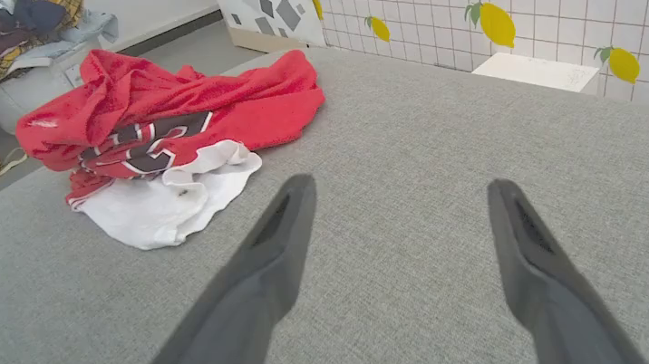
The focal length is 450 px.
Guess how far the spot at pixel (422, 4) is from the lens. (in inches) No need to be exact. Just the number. 39
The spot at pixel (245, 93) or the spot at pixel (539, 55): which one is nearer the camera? spot at pixel (245, 93)
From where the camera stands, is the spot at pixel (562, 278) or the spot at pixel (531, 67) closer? spot at pixel (562, 278)
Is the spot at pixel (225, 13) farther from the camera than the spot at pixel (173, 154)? yes
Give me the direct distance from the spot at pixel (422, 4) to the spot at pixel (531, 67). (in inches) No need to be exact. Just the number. 12
